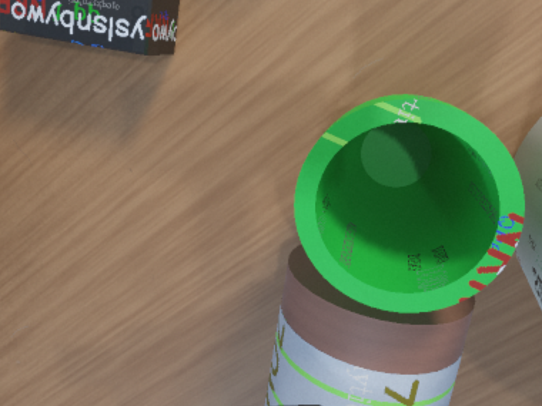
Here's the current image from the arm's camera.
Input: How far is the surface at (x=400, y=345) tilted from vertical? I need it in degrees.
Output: 75
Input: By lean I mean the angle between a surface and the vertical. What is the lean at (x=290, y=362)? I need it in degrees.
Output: 41
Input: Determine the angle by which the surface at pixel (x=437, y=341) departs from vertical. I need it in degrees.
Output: 54
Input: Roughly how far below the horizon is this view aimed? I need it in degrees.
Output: 70
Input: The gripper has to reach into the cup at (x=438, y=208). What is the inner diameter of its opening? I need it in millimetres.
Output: 40
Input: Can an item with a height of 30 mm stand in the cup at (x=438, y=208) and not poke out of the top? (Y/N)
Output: Y
